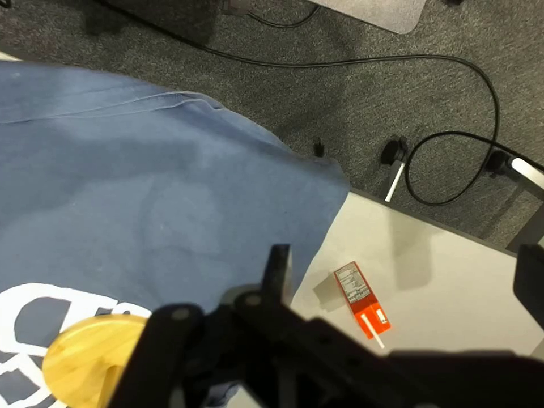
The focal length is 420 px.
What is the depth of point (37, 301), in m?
0.472
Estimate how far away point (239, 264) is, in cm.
51.1
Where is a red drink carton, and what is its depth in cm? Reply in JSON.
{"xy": [367, 303], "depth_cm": 48.2}
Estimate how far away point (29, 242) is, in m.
0.443
